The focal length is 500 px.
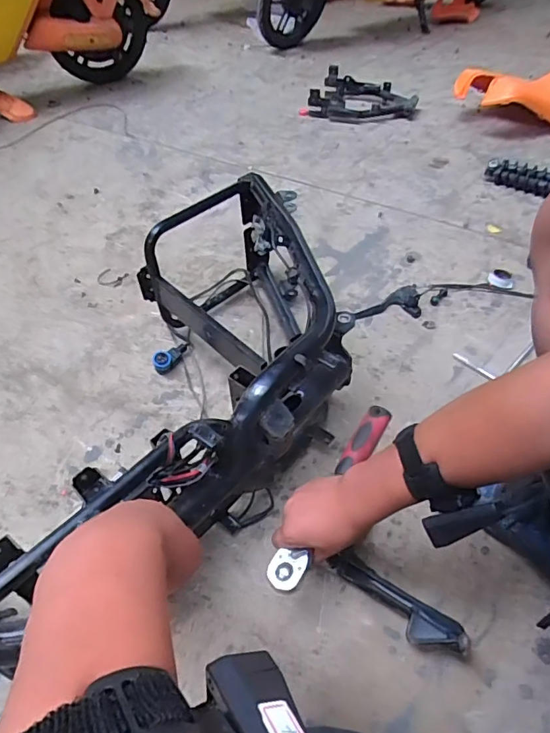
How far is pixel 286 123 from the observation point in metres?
1.654

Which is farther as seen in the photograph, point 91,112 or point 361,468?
point 91,112

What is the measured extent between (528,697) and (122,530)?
0.540 meters

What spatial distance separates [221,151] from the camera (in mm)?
1484

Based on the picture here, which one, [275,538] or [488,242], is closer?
[275,538]

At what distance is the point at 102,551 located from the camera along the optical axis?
226 mm

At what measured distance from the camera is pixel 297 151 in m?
1.494

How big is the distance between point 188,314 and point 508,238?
2.633 feet

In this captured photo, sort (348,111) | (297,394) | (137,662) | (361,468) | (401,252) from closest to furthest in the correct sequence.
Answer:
(137,662) → (361,468) → (297,394) → (401,252) → (348,111)

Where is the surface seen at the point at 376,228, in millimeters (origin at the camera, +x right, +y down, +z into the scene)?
(244, -331, 1208)

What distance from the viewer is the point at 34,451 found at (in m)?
0.793

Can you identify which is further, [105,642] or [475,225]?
[475,225]

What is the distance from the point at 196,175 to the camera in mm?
1398

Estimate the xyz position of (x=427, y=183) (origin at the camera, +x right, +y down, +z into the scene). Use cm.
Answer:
(40.9, -49.3, 135.9)

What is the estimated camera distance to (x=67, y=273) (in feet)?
3.604

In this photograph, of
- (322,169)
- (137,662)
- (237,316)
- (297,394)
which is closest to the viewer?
(137,662)

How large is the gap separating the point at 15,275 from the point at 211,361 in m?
0.530

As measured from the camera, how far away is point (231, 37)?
2.281 metres

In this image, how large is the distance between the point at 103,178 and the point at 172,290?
29.53 inches

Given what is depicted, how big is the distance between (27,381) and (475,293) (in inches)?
34.61

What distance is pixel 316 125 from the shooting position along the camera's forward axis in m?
1.610

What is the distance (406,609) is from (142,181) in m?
1.224

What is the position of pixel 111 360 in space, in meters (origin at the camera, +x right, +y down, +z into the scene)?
(-0.301, -0.011, 0.929)
